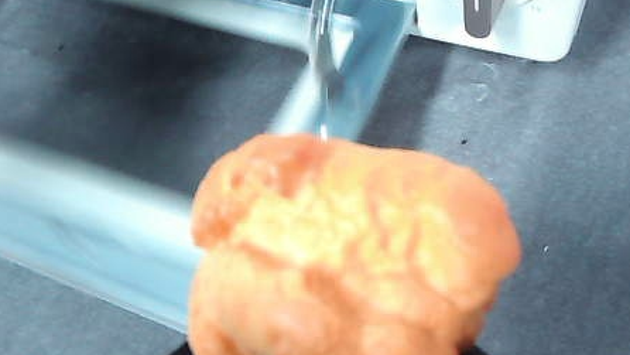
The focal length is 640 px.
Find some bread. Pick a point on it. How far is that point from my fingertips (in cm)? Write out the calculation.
Where the fingertips would meet: pixel (328, 340), depth ≈ 12.3 cm
Bread: pixel (348, 276), depth ≈ 8.8 cm
Forward = object depth - fingertip depth = 8.8 - 12.3 = -3.5 cm
Right of the fingertips ≈ 0.2 cm
Down from the fingertips ≈ -1.7 cm
Total distance = √(forward² + right² + down²) = √((-3.5)² + 0.2² + (-1.7)²) = 3.9 cm
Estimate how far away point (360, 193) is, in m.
0.09
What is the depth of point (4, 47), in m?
0.37
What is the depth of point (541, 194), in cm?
27.7
